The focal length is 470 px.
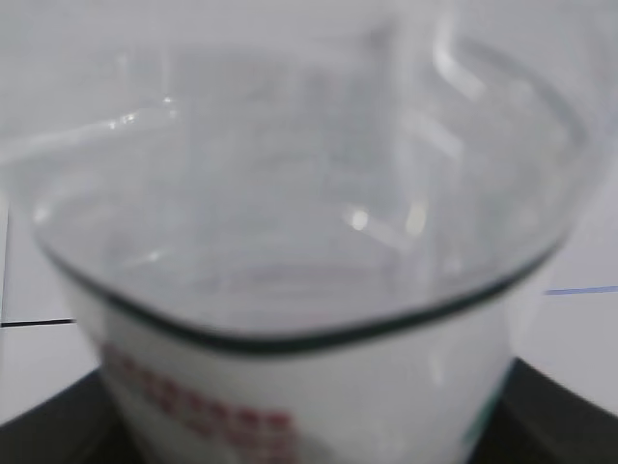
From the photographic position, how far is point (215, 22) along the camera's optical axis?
0.343 meters

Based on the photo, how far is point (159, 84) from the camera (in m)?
0.342

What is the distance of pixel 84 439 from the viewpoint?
0.206 feet

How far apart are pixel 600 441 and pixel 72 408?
0.242ft

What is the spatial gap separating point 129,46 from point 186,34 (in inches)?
1.63

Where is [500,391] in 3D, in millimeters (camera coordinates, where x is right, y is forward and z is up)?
(30, 76, -28)

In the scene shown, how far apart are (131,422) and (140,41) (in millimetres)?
327

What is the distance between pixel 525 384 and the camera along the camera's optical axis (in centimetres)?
7.9

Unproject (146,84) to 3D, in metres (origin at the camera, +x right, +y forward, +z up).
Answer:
(-0.118, 0.341, 0.093)

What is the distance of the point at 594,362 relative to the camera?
0.690 ft

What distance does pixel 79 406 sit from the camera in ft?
0.236

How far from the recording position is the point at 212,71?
34.3 centimetres

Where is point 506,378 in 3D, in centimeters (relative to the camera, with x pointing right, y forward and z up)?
(3.3, 8.1, -2.8)

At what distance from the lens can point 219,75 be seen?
0.342 m

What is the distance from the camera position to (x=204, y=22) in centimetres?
34.3
